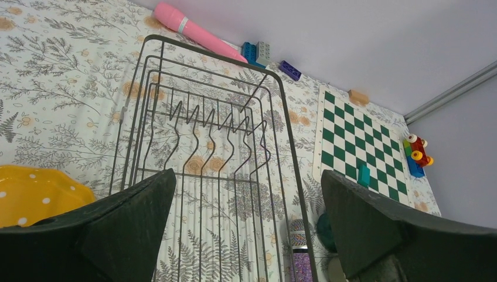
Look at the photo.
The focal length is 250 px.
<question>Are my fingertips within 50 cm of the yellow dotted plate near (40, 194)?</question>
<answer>Yes</answer>
